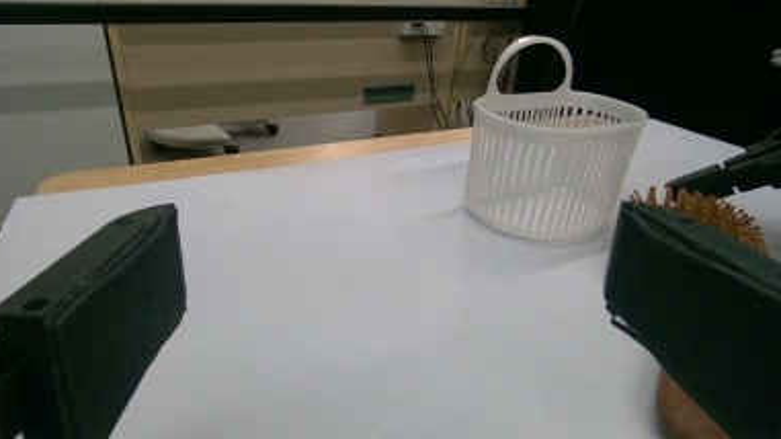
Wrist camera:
- Estimate the distance that separates the basket at (554, 163) and the brush bristles at (708, 210). I need it in m.
- ~0.141 metres
- Let's figure out how wide the basket is. I need it in m.
- ~0.119 metres
